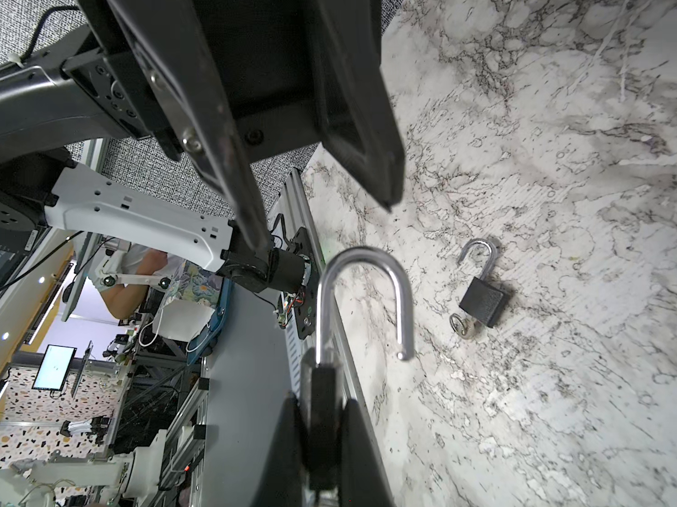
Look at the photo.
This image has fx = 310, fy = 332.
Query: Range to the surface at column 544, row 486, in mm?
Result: The camera is 200 millimeters from the surface at column 544, row 486.
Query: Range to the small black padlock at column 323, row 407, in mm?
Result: The camera is 79 millimeters from the small black padlock at column 323, row 407.
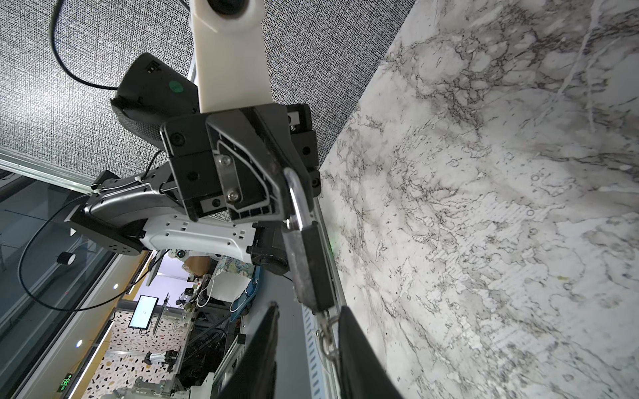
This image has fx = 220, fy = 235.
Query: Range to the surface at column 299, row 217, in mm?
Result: The camera is 82 millimeters from the surface at column 299, row 217.
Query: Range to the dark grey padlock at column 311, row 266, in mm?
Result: The camera is 79 millimeters from the dark grey padlock at column 311, row 266.
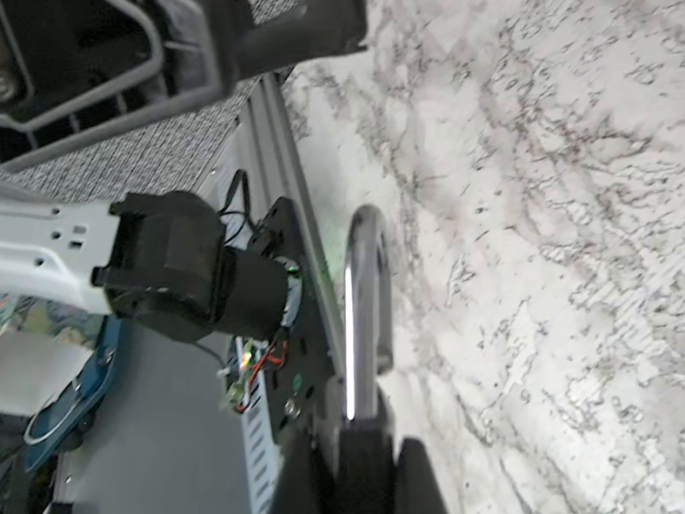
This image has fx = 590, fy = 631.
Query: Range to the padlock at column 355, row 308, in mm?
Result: The camera is 91 millimeters from the padlock at column 355, row 308.
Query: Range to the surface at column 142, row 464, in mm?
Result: The camera is 663 millimeters from the surface at column 142, row 464.
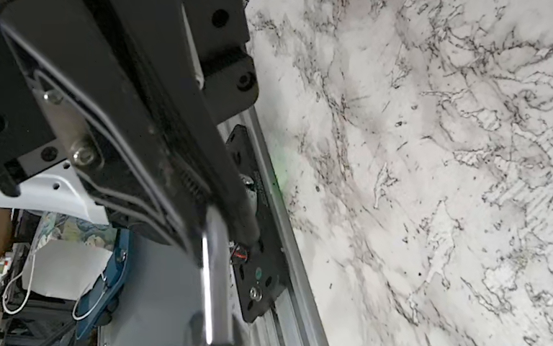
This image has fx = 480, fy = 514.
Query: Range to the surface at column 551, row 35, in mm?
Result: The camera is 265 millimeters from the surface at column 551, row 35.
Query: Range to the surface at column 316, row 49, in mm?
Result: The camera is 460 millimeters from the surface at column 316, row 49.
